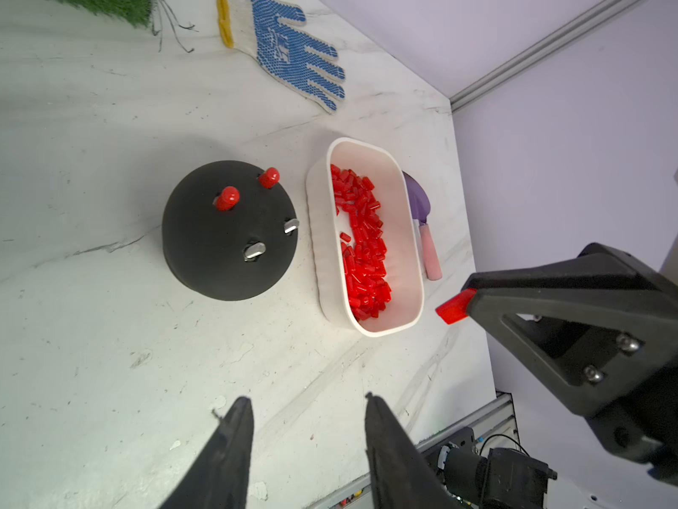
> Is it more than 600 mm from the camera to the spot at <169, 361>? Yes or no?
no
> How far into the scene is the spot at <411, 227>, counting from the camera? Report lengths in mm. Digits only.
448
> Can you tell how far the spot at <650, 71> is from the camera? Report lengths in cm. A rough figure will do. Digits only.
58
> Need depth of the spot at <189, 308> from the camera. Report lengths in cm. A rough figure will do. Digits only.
28
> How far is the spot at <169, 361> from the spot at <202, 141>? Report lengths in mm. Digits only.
223
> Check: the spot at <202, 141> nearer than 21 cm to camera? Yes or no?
no
